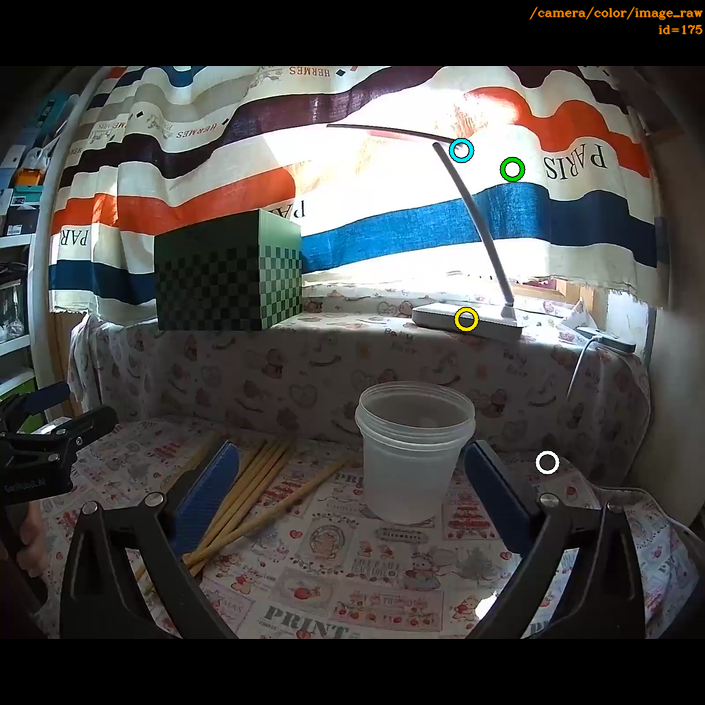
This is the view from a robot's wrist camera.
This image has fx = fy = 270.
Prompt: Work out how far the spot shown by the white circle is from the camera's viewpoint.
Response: 250 millimeters.

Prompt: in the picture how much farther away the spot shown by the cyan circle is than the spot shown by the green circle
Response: 40 millimeters.

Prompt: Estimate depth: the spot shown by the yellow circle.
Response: 267 millimeters.

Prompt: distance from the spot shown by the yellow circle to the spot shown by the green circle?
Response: 183 millimeters.

